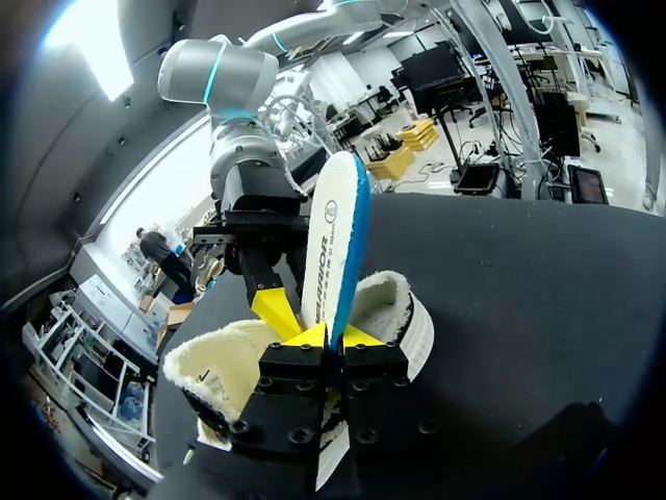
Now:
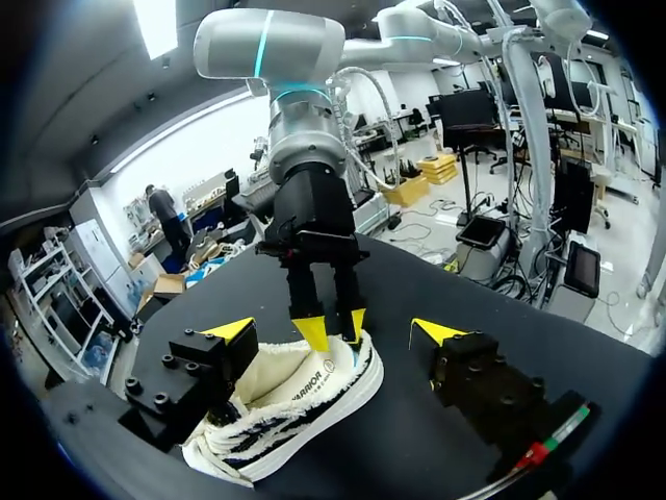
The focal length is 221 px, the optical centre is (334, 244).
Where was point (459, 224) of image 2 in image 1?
[453, 182]
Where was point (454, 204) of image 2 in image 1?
[443, 165]
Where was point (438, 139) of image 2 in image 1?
[411, 108]
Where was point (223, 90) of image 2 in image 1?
[187, 117]
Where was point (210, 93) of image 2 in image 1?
[176, 123]
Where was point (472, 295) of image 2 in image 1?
[495, 208]
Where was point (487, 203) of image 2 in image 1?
[475, 151]
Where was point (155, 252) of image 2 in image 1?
[163, 290]
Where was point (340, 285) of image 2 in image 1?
moved
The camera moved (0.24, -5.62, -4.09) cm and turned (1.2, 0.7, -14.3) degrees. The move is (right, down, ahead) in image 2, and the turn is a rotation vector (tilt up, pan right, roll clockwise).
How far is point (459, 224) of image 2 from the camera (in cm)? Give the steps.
Match in image 1: (453, 182)
Lens distortion: too large to triangulate
Depth by eye ≈ 159.7 cm
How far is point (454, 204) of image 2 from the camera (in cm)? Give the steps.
Match in image 1: (443, 165)
Lens distortion: too large to triangulate
Depth by eye ≈ 191.8 cm
